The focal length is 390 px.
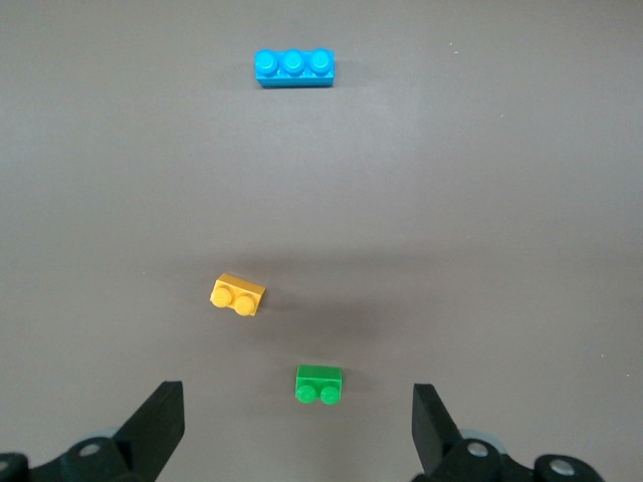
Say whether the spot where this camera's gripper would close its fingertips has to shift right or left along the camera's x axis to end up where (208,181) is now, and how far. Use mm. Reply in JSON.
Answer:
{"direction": "left", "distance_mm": 145}

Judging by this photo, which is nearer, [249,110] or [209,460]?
[249,110]

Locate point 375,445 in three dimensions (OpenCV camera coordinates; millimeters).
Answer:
(78, 307, 594)

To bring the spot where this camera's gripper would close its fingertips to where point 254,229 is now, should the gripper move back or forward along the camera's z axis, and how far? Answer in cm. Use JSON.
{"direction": "forward", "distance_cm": 36.8}

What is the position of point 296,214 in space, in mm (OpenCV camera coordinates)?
(-38, -42, 529)

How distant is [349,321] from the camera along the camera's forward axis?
0.557m

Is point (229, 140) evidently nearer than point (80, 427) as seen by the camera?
Yes

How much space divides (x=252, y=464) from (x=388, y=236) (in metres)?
0.408

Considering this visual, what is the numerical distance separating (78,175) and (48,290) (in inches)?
6.74

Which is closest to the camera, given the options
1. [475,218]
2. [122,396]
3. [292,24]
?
[292,24]

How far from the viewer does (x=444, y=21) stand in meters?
0.488

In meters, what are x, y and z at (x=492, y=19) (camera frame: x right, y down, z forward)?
(0.213, -0.286, 0.489)

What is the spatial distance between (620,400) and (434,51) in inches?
22.82

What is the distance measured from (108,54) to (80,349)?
0.408 metres

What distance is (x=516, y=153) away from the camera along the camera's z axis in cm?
51.8

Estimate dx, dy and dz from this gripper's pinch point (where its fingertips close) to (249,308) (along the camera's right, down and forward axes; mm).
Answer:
(-85, 19, 333)

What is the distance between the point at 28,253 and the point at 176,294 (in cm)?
21.0

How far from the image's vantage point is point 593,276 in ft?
1.805

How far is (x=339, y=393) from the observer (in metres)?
0.523

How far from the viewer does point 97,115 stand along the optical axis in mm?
503

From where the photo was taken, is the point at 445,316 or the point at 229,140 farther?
the point at 445,316

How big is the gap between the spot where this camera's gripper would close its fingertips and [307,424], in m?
0.471

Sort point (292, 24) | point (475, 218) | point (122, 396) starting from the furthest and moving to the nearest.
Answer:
point (122, 396) → point (475, 218) → point (292, 24)

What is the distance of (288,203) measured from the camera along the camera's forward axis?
20.73 inches

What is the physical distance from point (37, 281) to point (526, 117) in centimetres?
70.5

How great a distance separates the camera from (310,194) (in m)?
0.525

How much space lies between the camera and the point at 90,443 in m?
0.119
